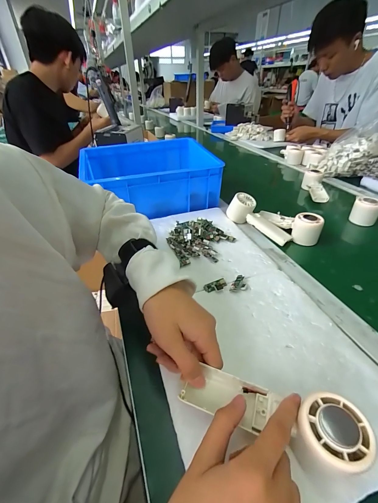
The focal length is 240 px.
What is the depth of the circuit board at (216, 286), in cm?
40.1
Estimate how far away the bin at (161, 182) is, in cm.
66.8
